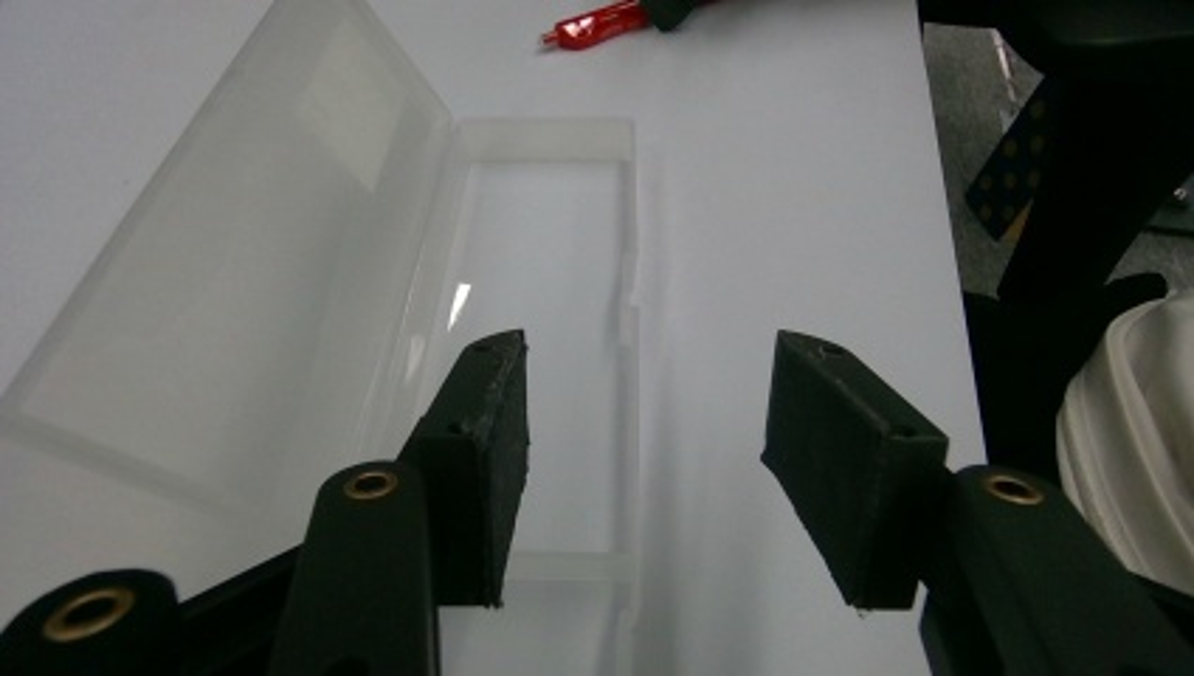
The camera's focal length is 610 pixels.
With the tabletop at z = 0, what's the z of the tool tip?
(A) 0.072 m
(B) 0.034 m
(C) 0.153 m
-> (A)
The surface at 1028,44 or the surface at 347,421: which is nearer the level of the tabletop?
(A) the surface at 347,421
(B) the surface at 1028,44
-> (B)
